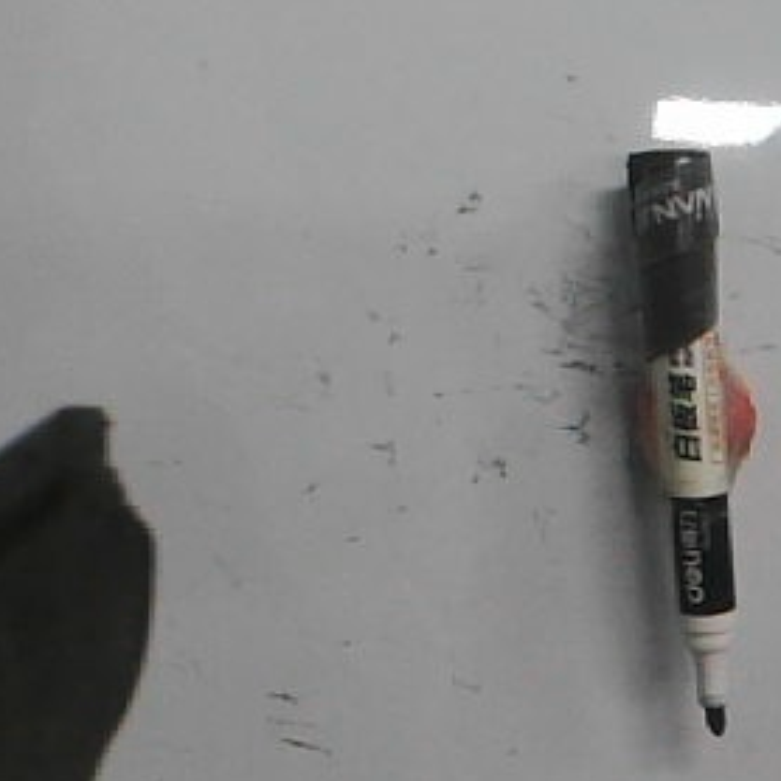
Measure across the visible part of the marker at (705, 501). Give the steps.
Real size ≈ 13.9 cm
Edges: (678, 152), (724, 729)
Size in the image = √((724 - 678)² + (729 - 152)²) = 579 px
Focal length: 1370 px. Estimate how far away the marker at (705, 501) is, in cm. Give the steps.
Depth = focal length · real size / size in the image = 1370 · 13.9 / 579 = 32.9 cm
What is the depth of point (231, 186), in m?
0.356
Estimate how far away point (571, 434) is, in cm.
35.6
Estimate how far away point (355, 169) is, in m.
0.356
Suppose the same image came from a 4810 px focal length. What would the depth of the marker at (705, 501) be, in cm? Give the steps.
Depth = focal length · real size / size in the image = 4810 · 13.9 / 579 = 115.5 cm
